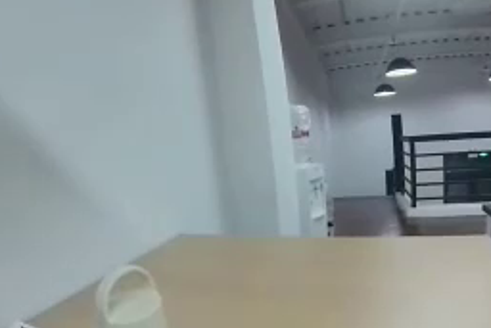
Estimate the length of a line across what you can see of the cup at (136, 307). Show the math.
Actual span: about 5.7 cm
Edges: (98, 316), (162, 302)
Span in the image = sqrt((162 - 98)^2 + (316 - 302)^2) = 66 px
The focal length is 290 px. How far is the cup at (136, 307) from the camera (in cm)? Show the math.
Distance = focal length * actual span / span in the image = 290 * 5.7 / 66 = 25.0 cm
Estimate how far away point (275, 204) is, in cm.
142.6
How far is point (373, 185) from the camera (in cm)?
501.6
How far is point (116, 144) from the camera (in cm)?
82.5
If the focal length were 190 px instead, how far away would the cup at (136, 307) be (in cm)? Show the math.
Distance = focal length * actual span / span in the image = 190 * 5.7 / 66 = 16.4 cm
